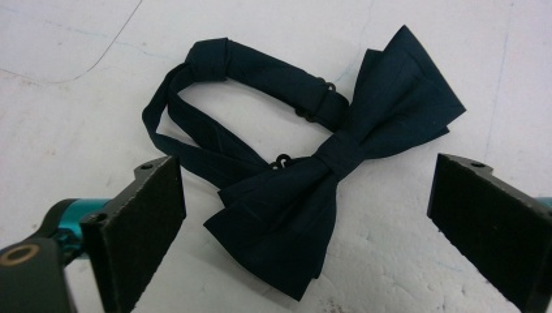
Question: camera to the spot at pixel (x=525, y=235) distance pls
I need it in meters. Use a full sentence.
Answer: In camera coordinates, the spot at pixel (x=525, y=235) has a depth of 0.063m.

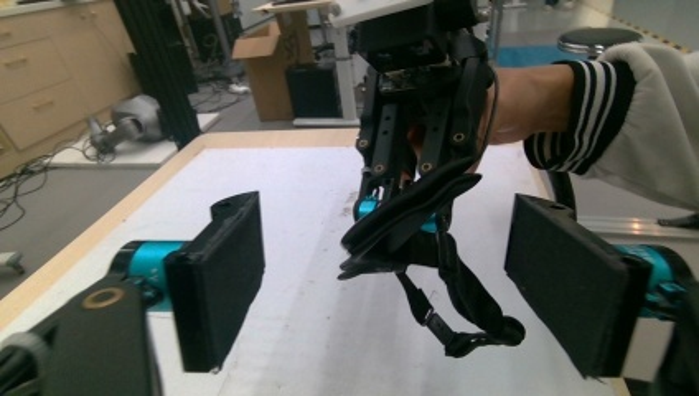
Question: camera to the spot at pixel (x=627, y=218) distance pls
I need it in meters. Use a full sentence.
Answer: In camera coordinates, the spot at pixel (x=627, y=218) has a depth of 1.350m.

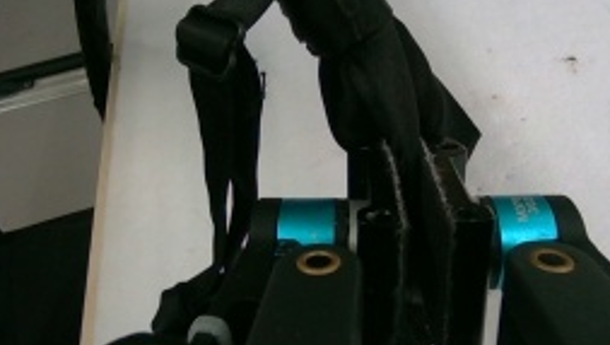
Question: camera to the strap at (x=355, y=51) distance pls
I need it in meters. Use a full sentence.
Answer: In camera coordinates, the strap at (x=355, y=51) has a depth of 0.094m.

